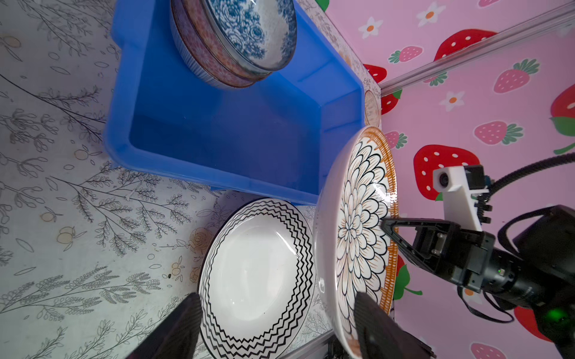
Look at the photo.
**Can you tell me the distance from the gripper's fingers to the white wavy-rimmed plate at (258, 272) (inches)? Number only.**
8.9

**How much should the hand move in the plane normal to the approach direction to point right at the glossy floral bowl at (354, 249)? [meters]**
0.093 right; 0.082 down

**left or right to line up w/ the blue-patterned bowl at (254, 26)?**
left

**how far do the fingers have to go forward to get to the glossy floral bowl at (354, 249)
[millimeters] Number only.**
123

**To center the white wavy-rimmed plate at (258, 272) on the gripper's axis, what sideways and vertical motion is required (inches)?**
1.1 left; 6.1 down

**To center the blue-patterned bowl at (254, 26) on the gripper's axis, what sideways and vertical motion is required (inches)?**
1.0 left; 5.6 up

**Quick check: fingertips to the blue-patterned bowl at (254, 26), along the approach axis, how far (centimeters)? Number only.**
23.9

